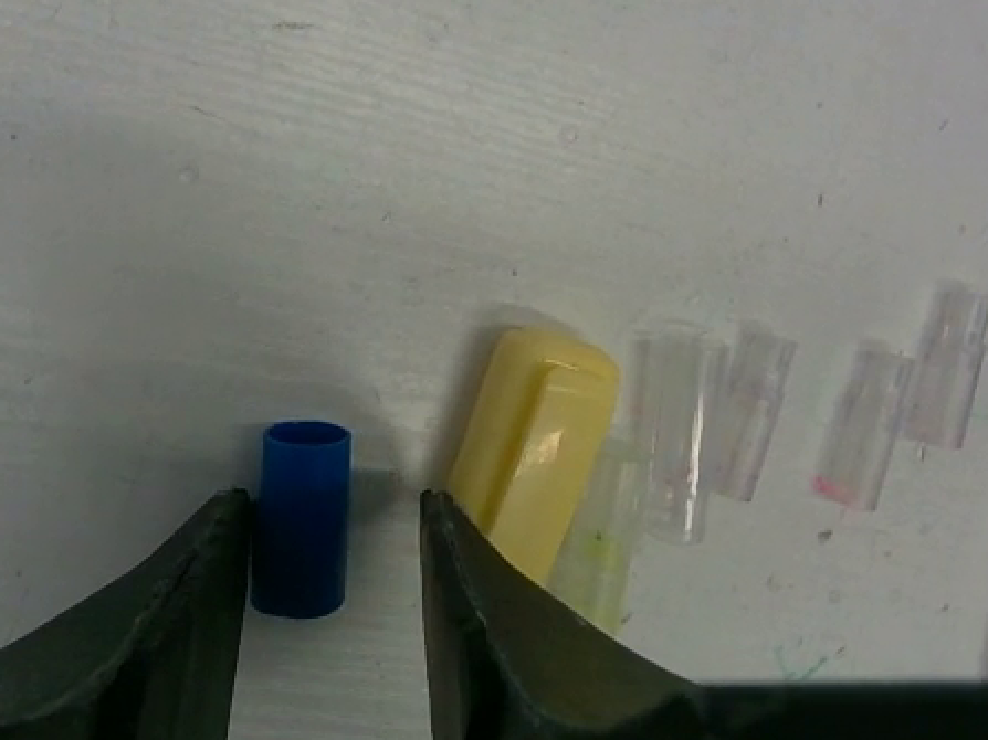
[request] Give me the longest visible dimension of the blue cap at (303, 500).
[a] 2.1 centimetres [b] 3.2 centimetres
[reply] b
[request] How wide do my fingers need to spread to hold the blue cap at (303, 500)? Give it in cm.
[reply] 1.4 centimetres
